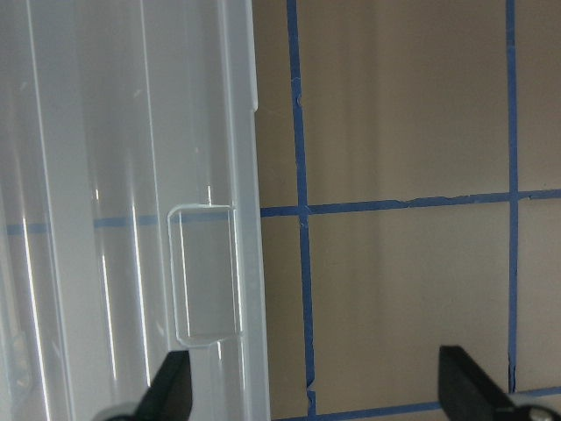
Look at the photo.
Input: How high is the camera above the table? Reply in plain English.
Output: The camera is at 42.9 cm.
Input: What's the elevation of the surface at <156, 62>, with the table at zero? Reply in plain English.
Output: It's 0.0 cm up.
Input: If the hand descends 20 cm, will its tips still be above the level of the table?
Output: Yes
